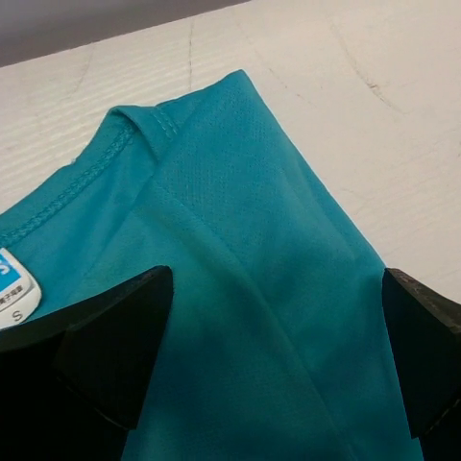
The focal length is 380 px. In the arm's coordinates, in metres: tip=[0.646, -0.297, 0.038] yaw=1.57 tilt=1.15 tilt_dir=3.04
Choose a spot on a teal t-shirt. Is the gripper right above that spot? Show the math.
Teal t-shirt: pixel (275, 365)
Going straight down, the gripper lands at: (275, 276)
Gap right in the picture ≈ 0.000 m
Gap up in the picture ≈ -0.033 m
Picture right, in the arm's axes = (cos(yaw), sin(yaw)) = (cos(1.57), sin(1.57)) = (0.001, 1.000)
Picture up, in the arm's axes = (-sin(yaw), cos(yaw)) = (-1.000, 0.001)
Move = gap right × picture right + gap up × picture up = 0.000 × (0.001, 1.000) + (-0.033) × (-1.000, 0.001) = (0.033, 0.000) m
Goal = tip + move = (0.646, -0.297) + (0.033, 0.000) = (0.679, -0.297) m
Length of the move = √(0.033² + 0.000²) = 0.033 m
Lined up (within 0.02 m)? 0.033 ≥ 0.02, so no
